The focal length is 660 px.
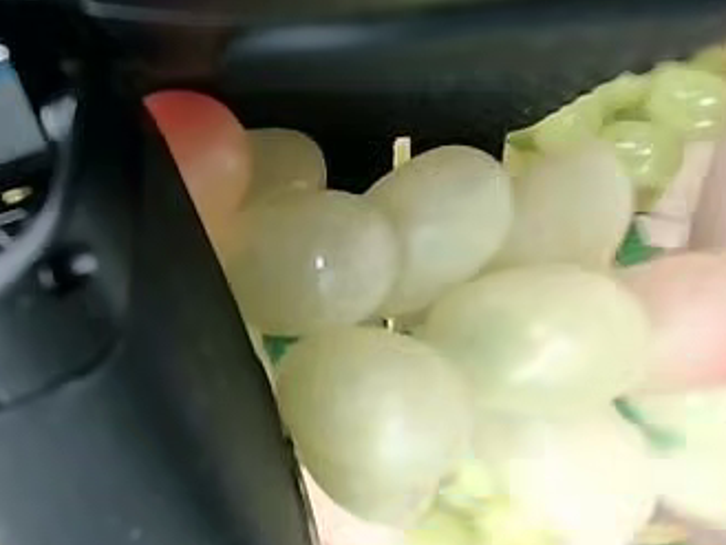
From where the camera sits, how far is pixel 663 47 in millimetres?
68

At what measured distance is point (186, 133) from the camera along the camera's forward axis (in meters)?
0.083

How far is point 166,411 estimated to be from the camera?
0.057m

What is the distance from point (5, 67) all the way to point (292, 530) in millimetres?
60

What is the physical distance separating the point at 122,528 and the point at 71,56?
4.3cm

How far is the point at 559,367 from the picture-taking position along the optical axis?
95mm

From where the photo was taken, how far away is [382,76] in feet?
0.223

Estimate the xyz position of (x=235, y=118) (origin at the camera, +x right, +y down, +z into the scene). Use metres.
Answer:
(-0.017, -0.020, 0.086)

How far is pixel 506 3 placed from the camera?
5.8 centimetres

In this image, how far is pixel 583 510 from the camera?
102mm

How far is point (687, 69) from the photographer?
0.212 metres

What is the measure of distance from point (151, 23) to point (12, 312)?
0.083ft

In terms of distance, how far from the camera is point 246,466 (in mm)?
69

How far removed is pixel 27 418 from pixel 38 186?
0.019 meters

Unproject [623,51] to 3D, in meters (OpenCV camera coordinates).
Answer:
(0.023, -0.020, 0.068)

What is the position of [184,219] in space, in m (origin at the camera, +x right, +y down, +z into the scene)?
(-0.017, -0.005, 0.061)
